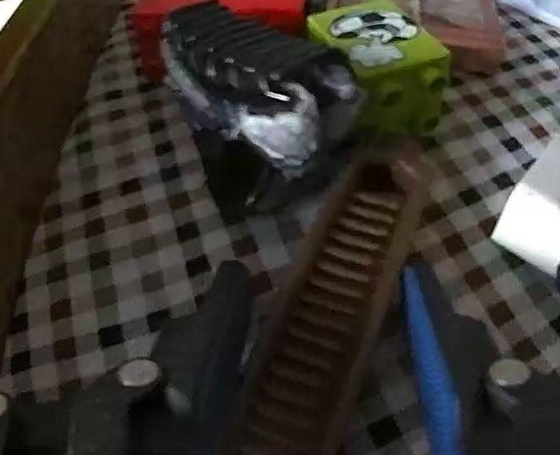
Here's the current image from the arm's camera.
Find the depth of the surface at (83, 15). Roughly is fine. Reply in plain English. Somewhere near 17 cm.
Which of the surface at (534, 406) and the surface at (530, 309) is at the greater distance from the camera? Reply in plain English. It would be the surface at (530, 309).
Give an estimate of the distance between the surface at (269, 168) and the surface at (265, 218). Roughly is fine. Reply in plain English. Best guess: 2 cm.
